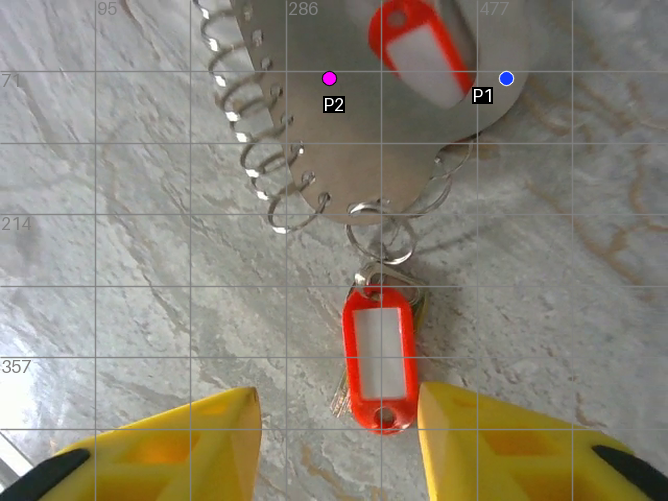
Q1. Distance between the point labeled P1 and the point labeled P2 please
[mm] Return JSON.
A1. {"estimate_mm": 54}

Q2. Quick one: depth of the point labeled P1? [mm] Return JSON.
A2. {"estimate_mm": 120}

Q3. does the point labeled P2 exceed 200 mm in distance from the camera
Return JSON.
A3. {"estimate": false}

